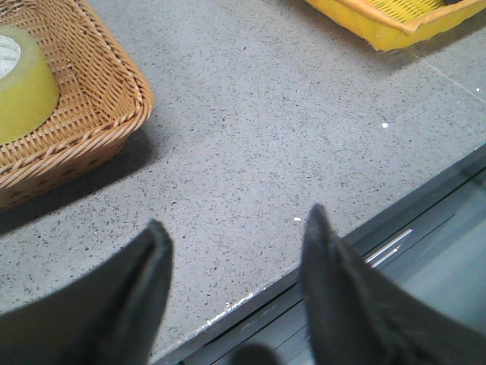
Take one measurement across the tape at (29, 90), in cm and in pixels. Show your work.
Physical size ≈ 8.7 cm
Edge pixels: (29, 35), (29, 132)
Size in the image = 132 - 35 = 97 px
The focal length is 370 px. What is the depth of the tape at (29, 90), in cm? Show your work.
Depth = focal length × physical size / size in the image = 370 × 8.7 / 97 = 33.2 cm
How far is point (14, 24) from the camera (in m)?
0.44
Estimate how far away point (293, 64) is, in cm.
41.7
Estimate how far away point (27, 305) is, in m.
0.07
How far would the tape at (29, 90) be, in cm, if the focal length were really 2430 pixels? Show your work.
Depth = focal length × physical size / size in the image = 2430 × 8.7 / 97 = 217.9 cm
